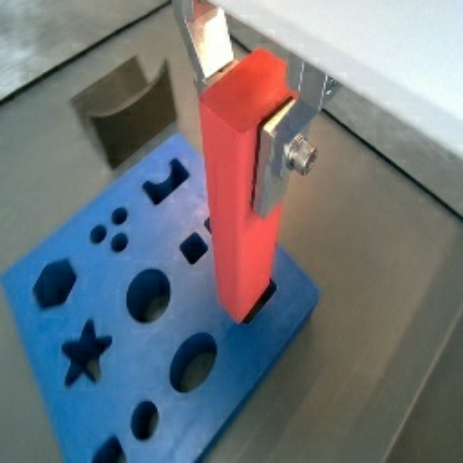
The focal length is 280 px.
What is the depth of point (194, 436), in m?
0.219
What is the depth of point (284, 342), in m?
0.247
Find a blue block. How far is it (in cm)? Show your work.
Location: (113, 311)
Endpoints: (62, 228), (231, 419)
Span in the image = √((231 − 62)² + (419 − 228)²) = 255 px
Physical span ≈ 22.8 cm
Distance from the camera = focal length × physical span / span in the image = 280 × 22.8 / 255 = 25.0 cm
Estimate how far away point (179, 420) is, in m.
0.224
